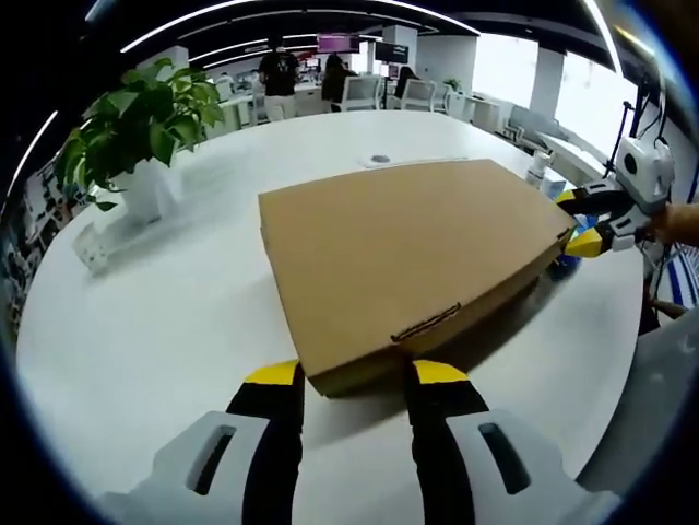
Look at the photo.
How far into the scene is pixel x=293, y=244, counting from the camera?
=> 13.3 cm
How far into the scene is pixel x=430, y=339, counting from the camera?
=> 11.1 cm
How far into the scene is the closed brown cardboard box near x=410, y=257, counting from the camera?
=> 12.6 cm
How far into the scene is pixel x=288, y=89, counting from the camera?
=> 195.0 cm
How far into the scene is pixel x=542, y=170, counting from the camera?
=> 26.5 cm
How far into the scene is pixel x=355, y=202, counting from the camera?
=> 16.0 cm
